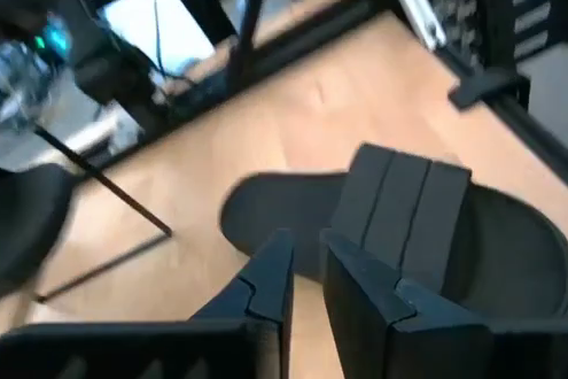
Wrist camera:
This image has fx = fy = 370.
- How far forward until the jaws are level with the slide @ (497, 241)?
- Approx. 8.9 centimetres.
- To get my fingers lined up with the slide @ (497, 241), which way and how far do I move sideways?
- Right by 11.9 centimetres.
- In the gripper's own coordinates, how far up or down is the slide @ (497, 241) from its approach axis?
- Down by 5.2 centimetres.
